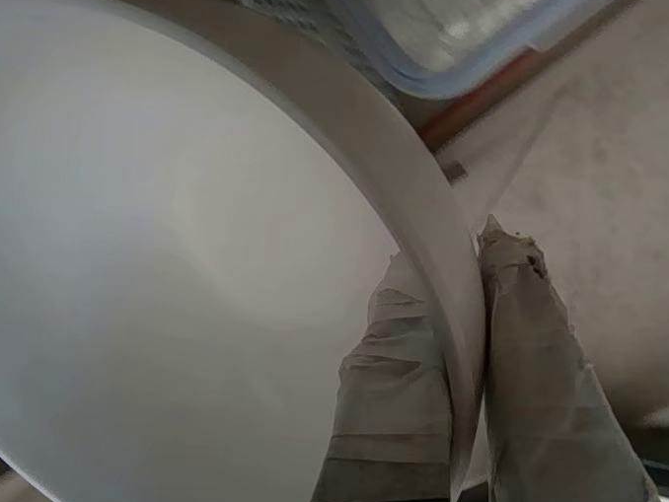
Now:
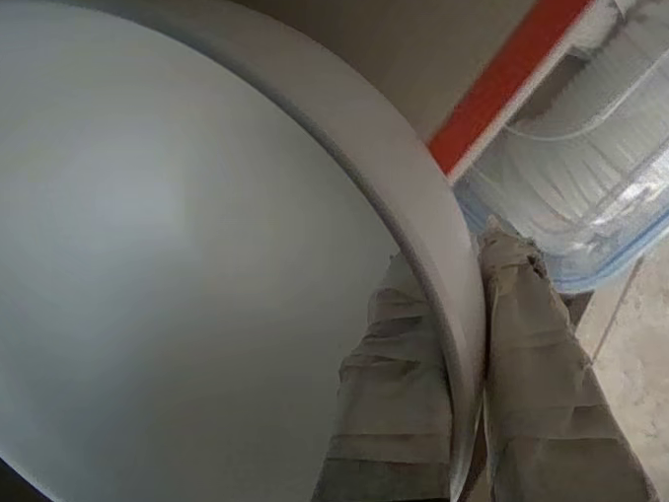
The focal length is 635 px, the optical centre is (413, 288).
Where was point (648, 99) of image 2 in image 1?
out of view
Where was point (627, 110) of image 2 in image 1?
out of view
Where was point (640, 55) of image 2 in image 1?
out of view
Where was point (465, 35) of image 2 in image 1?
out of view
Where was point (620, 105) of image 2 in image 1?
out of view
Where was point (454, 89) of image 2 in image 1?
out of view
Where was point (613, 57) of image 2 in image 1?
out of view
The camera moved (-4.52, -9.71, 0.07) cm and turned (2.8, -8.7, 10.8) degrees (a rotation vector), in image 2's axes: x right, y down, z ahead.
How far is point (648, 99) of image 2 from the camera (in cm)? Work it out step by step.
In image 1: out of view, so can't triangulate
Depth ≈ 31.5 cm
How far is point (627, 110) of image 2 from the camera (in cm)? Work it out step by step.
In image 1: out of view, so can't triangulate
Depth ≈ 32.2 cm
